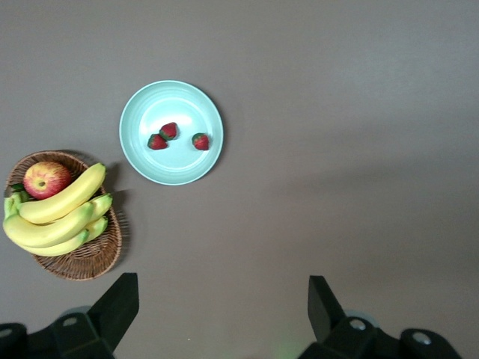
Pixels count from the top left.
[request] Tell me how far into the scene the berries located at (159, 141) sits, measured from the camera. (Unit: m) Reply in plain English.
[reply] The camera is separated from the berries located at (159, 141) by 0.549 metres.
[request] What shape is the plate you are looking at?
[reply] Round
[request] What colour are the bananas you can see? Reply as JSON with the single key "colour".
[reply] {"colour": "yellow"}
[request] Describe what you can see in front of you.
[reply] A wicker basket holding bananas and a reddish apple sits at the left of a plain grey surface. Near it is a light turquoise plate with three strawberries on it. Two black gripper fingers reach in from the bottom edge, and the right side of the surface is empty.
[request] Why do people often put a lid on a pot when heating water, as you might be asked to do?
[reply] A lid keeps the heat in, so the water boils sooner.
[request] What is the up/down distance the TCP must travel in the tool frame to align with the berries located at (159, 141), in m? Reply in plain English.
[reply] In the wrist camera image, the vertical offset of the berries located at (159, 141) from the gripper's pointing line is 0.106 metres up.
